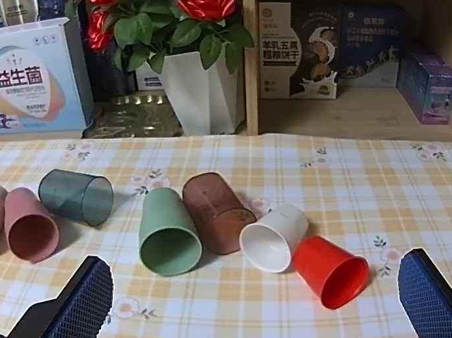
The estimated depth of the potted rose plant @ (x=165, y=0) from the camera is 56.6 centimeters.
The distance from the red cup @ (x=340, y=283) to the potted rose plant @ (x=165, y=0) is 46.0 centimeters.
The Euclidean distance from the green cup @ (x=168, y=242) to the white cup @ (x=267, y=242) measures 12.4 centimeters.
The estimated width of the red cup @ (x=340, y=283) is 5.4 centimeters.
